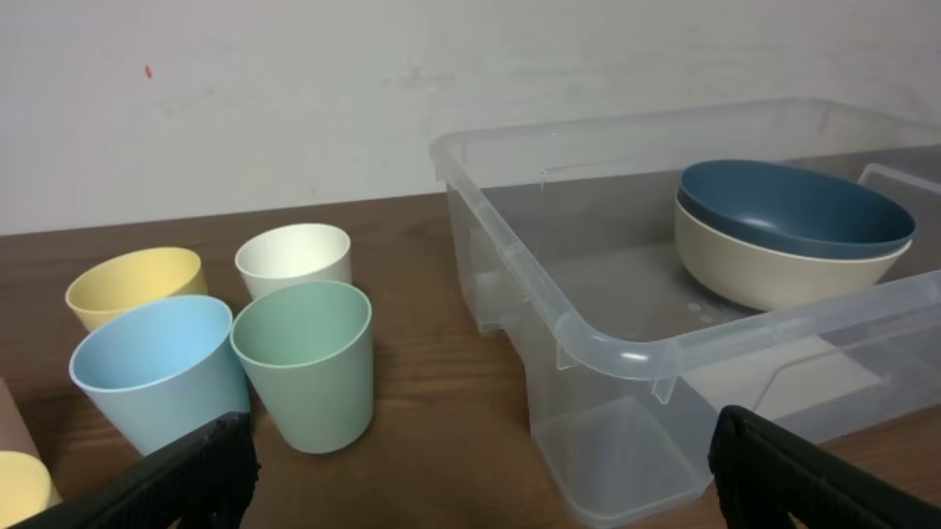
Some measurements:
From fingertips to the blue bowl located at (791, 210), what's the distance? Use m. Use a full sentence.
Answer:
The gap from the gripper tips to the blue bowl located at (791, 210) is around 0.445 m.
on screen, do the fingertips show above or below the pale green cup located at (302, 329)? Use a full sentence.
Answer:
In the 2D image, the fingertips are below the pale green cup located at (302, 329).
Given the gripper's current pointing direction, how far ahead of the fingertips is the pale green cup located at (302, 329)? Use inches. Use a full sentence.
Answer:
Depth-wise, along the approach, the pale green cup located at (302, 329) lies in front of the fingers by 7.4 in.
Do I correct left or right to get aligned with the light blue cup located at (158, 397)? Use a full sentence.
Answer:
Aligning the TCP with the light blue cup located at (158, 397) requires a shift to the left.
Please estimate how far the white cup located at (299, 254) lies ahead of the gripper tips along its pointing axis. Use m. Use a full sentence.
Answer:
The gripper's remaining advance to be level with the white cup located at (299, 254) is 0.260 m.
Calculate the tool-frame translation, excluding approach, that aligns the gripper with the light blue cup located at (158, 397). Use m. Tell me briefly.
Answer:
It's 0.155 m left and 0.089 m down.
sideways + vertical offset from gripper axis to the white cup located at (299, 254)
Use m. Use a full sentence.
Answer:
It's 0.133 m left and 0.081 m down in the gripper's frame.
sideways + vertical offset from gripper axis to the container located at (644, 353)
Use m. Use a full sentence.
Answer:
It's 0.059 m right and 0.026 m down in the gripper's frame.
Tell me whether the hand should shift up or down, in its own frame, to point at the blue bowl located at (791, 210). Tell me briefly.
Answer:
Shift down.
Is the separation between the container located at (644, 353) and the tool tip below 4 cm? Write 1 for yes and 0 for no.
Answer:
0
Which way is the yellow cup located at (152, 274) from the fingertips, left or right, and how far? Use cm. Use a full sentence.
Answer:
To line the gripper up with the yellow cup located at (152, 274), it needs to move 22.8 cm left.
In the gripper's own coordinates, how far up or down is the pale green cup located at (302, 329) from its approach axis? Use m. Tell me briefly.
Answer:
Go 0.101 m down.
